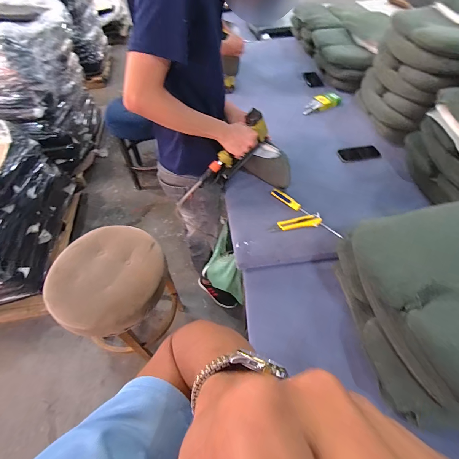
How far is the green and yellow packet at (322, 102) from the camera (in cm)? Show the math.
Edges: (304, 109), (341, 99)
Actual span across the line of sight ≈ 19.1 cm
Span in the image = √((341 − 304)² + (109 − 99)²) = 38 px
Focal length ≈ 280 px
Depth = focal length × actual span / span in the image = 280 × 19.1 / 38 = 140.7 cm
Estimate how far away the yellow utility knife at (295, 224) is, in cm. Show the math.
Edges: (269, 228), (322, 221)
Actual span across the line of sight ≈ 17.6 cm
Span in the image = √((322 − 269)² + (228 − 221)²) = 53 px
Depth = focal length × actual span / span in the image = 280 × 17.6 / 53 = 93.0 cm
